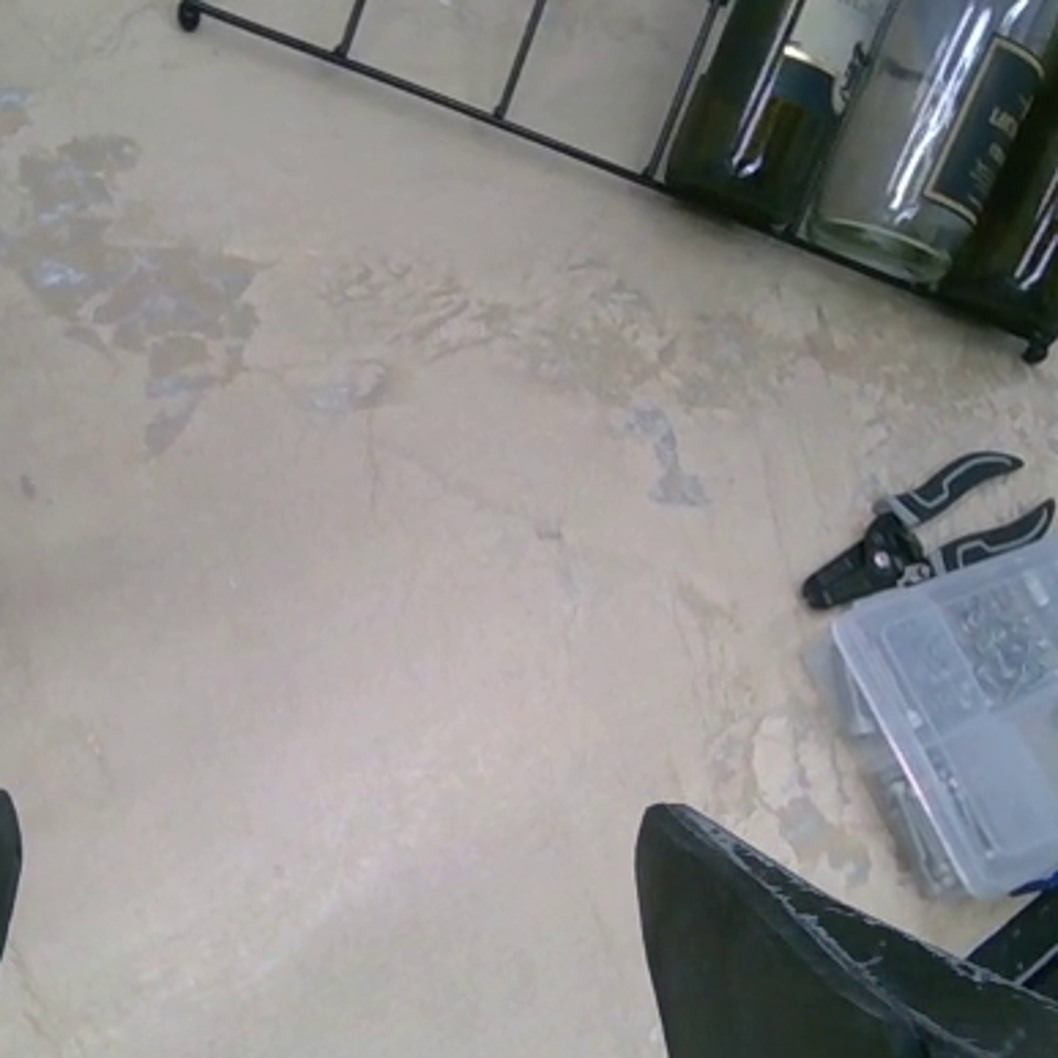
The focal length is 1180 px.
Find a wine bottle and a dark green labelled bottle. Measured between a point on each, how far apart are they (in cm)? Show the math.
Wine bottle: pixel (952, 80), depth ≈ 58.9 cm
Dark green labelled bottle: pixel (791, 61), depth ≈ 56.7 cm
Gap in the image plane ≈ 9.0 cm
Depth gap = 58.9 − 56.7 = 2.2 cm
Straight-line distance = √(gap in the image plane² + depth gap²) = √(9.0² + 2.2²) = 9.3 cm
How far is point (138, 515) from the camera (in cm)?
48.9
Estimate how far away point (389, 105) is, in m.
0.617
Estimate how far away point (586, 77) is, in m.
0.668
